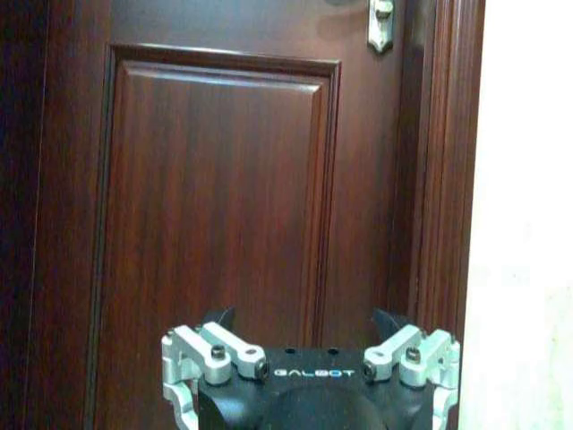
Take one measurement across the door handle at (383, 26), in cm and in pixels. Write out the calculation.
Real size ≈ 4.3 cm
Opposite edges: (368, 26), (392, 26)
Size in the image = 392 - 368 = 24 px
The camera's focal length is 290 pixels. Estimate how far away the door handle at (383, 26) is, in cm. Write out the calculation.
Depth = focal length × real size / size in the image = 290 × 4.3 / 24 = 52.0 cm
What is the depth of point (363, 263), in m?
0.54
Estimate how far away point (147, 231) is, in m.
0.55
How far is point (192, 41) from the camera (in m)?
0.55
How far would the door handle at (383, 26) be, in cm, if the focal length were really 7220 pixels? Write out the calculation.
Depth = focal length × real size / size in the image = 7220 × 4.3 / 24 = 1293.6 cm
